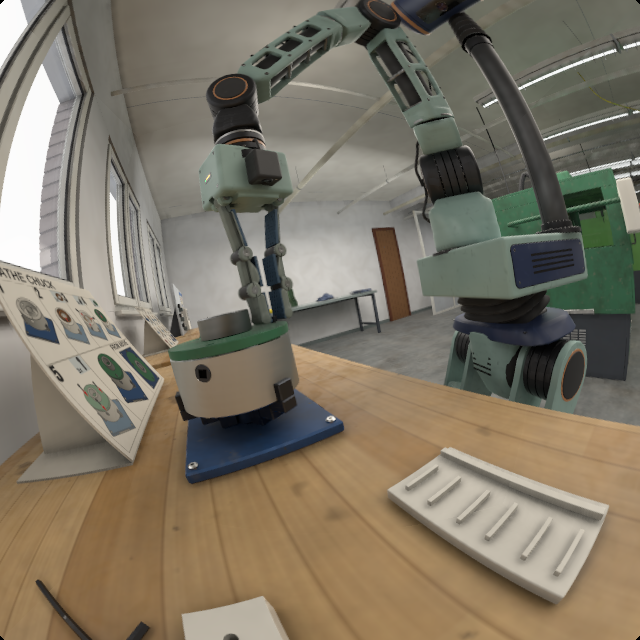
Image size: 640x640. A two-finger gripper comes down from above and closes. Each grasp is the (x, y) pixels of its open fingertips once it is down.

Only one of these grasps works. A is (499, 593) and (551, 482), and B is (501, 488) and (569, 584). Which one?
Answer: A

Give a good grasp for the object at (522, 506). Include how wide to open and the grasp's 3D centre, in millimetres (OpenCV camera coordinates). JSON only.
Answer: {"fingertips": [[443, 562], [529, 471]], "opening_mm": 83, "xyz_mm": [94, 104, 98]}

